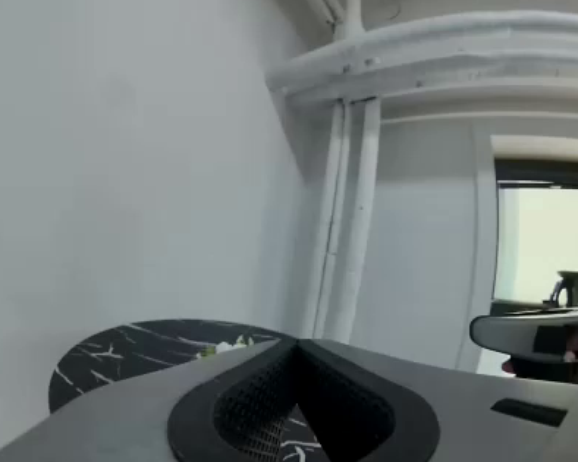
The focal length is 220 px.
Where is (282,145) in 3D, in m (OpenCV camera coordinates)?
(-0.039, -0.502, 1.258)

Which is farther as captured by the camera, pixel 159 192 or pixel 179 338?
pixel 159 192

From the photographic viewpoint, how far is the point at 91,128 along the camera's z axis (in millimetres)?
518

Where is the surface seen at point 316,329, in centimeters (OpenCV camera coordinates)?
(13.5, 48.8, 104.0)

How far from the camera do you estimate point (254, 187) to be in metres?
1.108

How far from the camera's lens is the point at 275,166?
3.998 ft

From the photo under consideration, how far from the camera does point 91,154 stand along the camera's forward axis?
1.752 ft

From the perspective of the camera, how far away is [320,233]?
1.103 m

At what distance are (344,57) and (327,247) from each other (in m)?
0.903

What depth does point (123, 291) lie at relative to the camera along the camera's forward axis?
2.109ft

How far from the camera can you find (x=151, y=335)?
613 mm

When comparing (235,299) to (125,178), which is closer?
(125,178)

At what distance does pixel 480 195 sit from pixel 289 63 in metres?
1.170

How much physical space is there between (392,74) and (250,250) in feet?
3.677

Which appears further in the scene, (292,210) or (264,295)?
(292,210)

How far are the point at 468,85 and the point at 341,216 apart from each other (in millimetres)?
971

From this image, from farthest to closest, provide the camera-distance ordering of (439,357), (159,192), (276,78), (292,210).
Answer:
(292,210)
(276,78)
(439,357)
(159,192)

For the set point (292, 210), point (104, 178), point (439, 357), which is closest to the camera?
point (104, 178)

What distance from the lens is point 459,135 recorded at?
958mm

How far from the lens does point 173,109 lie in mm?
734

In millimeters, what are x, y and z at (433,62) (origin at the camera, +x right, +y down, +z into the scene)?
(661, -775, 766)

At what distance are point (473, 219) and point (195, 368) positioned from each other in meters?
1.231

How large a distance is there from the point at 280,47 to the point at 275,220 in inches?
43.32
